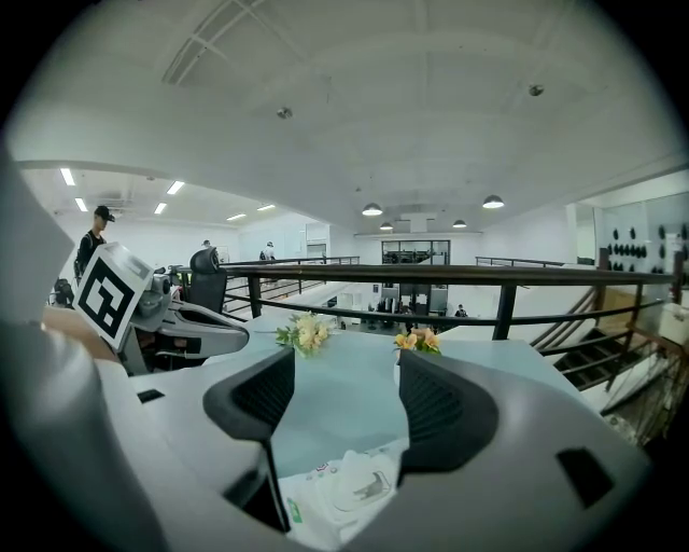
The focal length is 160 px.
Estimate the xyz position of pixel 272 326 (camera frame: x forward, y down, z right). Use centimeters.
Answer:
(66.7, 23.1, -32.3)

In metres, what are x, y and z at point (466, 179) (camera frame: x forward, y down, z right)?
(3.311, -2.456, 3.143)

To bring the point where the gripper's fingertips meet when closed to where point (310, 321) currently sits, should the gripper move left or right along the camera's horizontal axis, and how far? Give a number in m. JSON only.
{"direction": "left", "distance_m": 0.115}

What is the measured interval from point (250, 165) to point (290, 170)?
2.840 ft

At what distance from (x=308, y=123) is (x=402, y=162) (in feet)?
7.317

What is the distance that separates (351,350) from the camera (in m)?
0.492

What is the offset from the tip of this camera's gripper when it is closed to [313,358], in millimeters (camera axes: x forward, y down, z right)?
(342, 199, -89)

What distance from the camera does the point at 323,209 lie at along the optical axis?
4.419 metres

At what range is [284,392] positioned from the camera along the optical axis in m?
0.078

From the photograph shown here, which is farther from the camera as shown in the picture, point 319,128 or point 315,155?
point 315,155

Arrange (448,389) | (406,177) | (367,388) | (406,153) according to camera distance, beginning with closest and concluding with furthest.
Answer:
(448,389) < (367,388) < (406,153) < (406,177)

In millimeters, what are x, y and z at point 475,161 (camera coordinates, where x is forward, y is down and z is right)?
(2657, -2552, 2928)

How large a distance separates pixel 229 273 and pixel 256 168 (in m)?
2.387

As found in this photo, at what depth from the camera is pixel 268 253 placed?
17.146 feet

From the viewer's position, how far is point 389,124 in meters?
2.239

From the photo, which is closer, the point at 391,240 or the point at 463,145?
the point at 463,145

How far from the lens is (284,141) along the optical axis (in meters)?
2.385

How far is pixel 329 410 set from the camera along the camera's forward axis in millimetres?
268

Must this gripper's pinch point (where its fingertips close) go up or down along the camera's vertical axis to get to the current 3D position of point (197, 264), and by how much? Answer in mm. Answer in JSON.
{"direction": "up", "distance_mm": 118}

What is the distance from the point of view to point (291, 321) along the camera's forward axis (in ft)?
1.847

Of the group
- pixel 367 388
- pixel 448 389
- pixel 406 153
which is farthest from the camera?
pixel 406 153

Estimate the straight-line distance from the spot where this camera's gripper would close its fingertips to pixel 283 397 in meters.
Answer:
0.045

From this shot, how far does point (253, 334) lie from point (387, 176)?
4471 millimetres

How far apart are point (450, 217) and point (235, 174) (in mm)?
6153

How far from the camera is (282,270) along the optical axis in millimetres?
852

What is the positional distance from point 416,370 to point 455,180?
5.129 m

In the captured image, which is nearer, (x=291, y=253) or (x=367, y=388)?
(x=367, y=388)
